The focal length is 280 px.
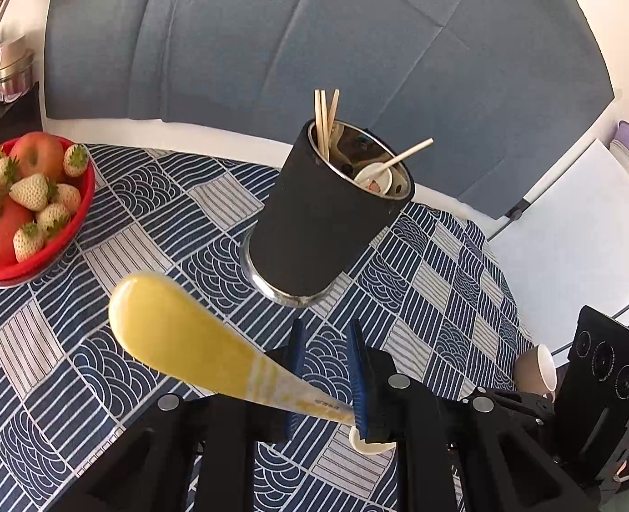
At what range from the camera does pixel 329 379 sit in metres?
0.27

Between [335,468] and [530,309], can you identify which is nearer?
[335,468]

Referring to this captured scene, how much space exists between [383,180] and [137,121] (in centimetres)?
38.8

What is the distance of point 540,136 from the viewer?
47.4cm

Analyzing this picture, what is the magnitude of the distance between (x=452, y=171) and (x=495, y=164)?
13.1 cm

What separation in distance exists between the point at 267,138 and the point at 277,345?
336 mm

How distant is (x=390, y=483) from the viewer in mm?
215

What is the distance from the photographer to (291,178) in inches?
8.25

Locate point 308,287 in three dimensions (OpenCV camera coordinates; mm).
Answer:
(-6, 32, 284)

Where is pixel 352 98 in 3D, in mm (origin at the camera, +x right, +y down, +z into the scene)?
(59, -249, 391)

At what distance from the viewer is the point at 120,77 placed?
0.887 feet

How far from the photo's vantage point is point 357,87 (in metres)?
0.37

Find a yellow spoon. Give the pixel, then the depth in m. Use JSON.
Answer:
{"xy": [179, 326], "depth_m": 0.042}

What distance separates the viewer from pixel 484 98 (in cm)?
39.4

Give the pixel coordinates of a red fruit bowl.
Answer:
(29, 263)

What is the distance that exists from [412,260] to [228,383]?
1.387ft

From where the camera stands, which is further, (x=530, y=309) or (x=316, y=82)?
(x=530, y=309)

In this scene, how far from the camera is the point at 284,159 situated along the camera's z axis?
1.434 feet

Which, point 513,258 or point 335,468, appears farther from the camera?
point 513,258

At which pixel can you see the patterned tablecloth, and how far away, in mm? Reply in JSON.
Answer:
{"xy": [152, 217], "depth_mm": 276}
